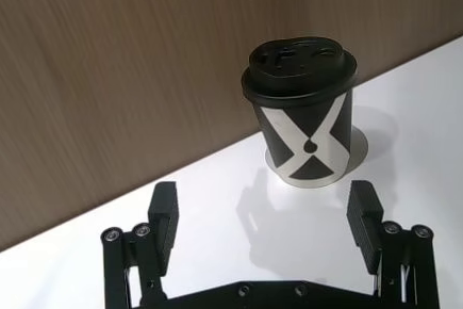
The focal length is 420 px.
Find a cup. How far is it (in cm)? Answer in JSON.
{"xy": [297, 80], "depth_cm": 29.2}
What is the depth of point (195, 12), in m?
0.362
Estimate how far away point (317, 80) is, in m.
0.294
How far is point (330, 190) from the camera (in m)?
0.339
